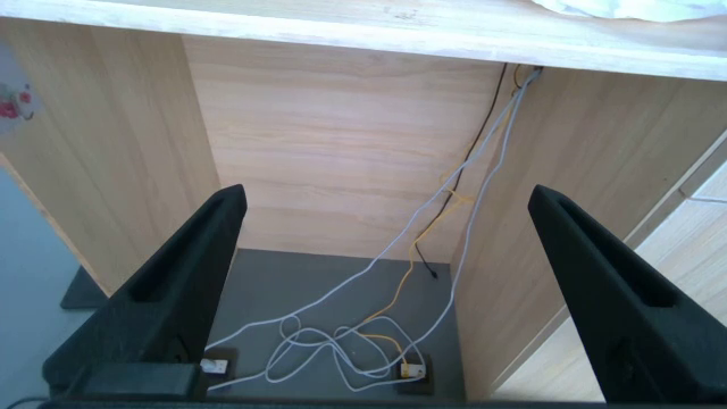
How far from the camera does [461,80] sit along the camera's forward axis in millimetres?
869

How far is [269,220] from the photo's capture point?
1.25m

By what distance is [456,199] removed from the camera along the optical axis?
113.1 cm

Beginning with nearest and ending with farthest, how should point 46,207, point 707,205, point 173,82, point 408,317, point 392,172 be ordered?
point 707,205, point 46,207, point 173,82, point 392,172, point 408,317

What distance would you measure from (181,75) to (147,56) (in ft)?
0.41

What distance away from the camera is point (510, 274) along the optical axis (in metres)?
0.86

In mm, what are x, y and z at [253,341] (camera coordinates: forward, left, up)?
(1159, 340, -392)

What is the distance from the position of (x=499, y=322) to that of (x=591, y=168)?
1.448 ft

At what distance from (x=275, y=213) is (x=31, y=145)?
0.76 metres

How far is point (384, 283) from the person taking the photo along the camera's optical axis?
1.30 m

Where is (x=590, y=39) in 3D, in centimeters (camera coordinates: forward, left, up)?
(27.9, -16.3, 12.6)

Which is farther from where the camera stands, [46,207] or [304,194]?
[304,194]

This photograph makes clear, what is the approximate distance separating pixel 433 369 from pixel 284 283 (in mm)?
545

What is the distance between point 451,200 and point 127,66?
2.778ft

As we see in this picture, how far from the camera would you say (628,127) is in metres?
0.54

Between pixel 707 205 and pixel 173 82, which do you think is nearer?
pixel 707 205

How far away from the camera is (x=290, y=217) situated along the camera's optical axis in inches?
48.54

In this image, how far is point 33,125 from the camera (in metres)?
0.48

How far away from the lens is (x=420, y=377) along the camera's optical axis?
1108mm

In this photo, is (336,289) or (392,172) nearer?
(392,172)

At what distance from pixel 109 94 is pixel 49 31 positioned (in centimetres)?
13.0

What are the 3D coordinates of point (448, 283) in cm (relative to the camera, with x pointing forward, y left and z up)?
(131.0, -28.0, -24.5)

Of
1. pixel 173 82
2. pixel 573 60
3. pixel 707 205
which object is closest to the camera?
pixel 573 60
